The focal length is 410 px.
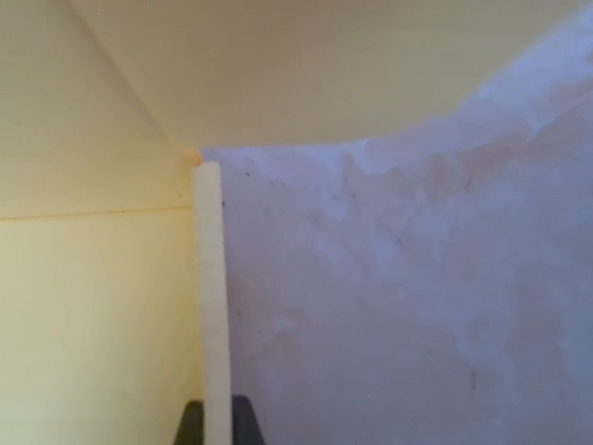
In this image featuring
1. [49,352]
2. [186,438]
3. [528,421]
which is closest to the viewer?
[186,438]

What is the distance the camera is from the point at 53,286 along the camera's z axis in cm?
10.9

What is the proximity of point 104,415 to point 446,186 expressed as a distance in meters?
0.118

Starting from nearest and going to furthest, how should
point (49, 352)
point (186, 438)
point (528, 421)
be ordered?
point (186, 438) < point (49, 352) < point (528, 421)

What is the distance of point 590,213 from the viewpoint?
140mm

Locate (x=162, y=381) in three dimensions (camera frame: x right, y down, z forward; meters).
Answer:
(-0.037, 0.040, 0.110)

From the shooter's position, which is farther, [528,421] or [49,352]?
[528,421]

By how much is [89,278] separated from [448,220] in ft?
0.353

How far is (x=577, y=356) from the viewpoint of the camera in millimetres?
132

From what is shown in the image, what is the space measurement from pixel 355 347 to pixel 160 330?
56 millimetres

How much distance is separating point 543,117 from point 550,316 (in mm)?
57

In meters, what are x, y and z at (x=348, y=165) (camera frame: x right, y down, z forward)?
(0.015, -0.017, 0.139)

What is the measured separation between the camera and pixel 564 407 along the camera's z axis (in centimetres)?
12.9

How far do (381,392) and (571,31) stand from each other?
0.124 meters

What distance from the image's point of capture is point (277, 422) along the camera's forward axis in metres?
0.123

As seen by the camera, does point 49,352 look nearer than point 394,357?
Yes

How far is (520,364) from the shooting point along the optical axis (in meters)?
0.130

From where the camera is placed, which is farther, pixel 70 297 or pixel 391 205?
pixel 391 205

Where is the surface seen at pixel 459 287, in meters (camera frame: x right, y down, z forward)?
(0.045, 0.017, 0.134)

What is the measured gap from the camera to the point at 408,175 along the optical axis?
140mm

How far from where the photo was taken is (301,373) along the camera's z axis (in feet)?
0.413

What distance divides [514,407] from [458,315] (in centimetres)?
2.5

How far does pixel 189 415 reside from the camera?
87mm
